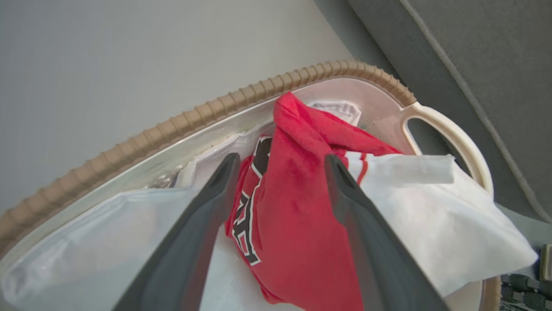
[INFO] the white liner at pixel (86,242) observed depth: 4.0 inches.
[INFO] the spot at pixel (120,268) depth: 5.2 inches.
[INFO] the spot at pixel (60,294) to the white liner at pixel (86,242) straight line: 1.1 inches.
